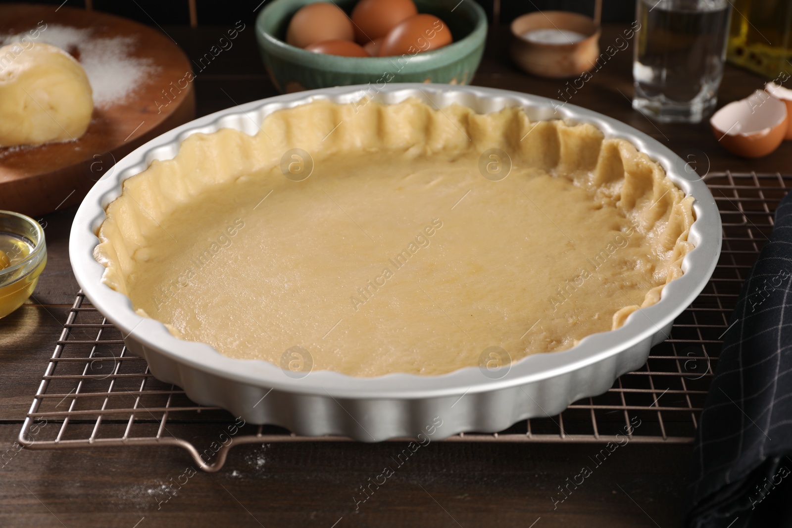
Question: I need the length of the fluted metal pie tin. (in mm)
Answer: 279 mm

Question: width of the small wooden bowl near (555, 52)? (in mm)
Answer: 63 mm

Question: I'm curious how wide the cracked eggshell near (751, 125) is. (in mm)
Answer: 48 mm

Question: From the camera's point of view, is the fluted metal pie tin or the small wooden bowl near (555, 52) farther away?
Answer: the small wooden bowl

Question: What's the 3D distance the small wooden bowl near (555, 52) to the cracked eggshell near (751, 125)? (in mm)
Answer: 153 mm

